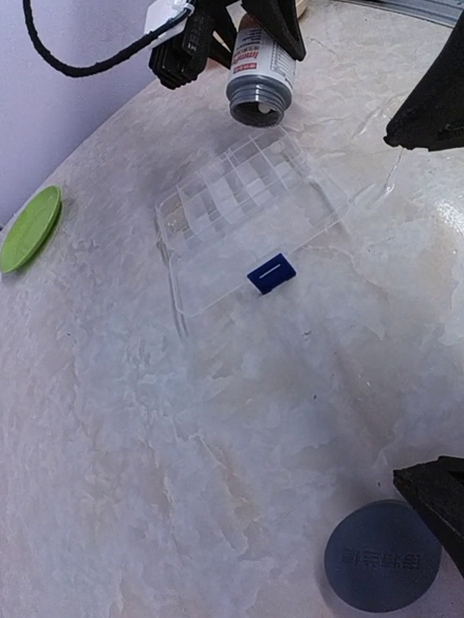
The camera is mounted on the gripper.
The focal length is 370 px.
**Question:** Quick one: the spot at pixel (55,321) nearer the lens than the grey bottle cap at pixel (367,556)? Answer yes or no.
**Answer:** No.

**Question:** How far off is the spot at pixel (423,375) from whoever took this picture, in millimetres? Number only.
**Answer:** 165

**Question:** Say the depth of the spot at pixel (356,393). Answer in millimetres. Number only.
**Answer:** 180

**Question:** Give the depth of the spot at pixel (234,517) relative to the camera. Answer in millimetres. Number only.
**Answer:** 183

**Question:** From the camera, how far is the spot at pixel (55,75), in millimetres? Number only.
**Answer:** 532

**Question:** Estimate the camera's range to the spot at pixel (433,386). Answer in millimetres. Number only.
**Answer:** 160

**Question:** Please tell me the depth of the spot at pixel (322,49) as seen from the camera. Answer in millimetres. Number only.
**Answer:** 333

